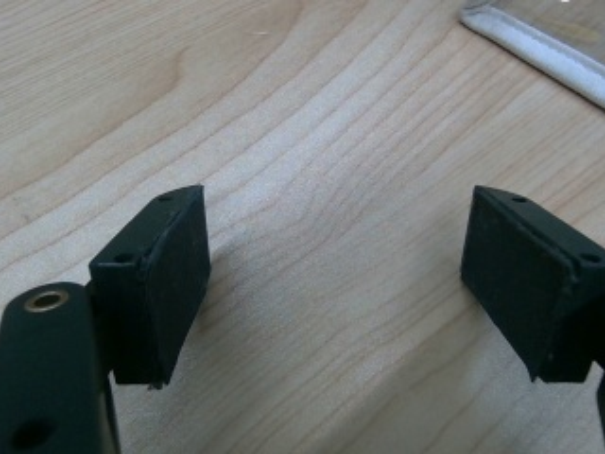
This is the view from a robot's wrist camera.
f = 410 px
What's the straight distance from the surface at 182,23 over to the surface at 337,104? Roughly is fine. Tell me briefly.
Somewhere around 7 centimeters.

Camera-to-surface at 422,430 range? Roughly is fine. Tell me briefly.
Roughly 9 centimeters from the viewpoint.

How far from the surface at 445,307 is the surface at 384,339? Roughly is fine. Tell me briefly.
~2 centimeters

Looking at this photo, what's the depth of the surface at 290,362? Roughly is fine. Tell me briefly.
Estimated at 10 centimeters.

